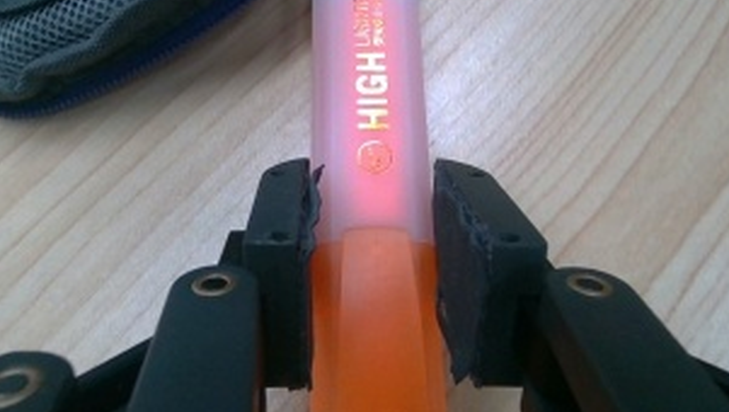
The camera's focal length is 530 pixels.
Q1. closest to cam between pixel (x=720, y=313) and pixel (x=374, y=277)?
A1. The closer one is pixel (x=374, y=277).

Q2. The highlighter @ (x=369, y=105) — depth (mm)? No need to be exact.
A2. About 99 millimetres from the camera.

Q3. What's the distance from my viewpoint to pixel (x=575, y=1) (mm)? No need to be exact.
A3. 137 millimetres.

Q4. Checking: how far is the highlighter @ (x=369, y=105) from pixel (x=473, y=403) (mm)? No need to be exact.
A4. I'd say 61 millimetres.

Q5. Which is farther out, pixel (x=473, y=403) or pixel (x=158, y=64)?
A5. Pixel (x=158, y=64), I'd say.

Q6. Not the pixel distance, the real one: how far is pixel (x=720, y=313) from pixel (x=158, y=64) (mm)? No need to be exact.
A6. 138 millimetres or so.

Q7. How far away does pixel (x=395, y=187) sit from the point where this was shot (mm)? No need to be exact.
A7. The depth is 94 millimetres.

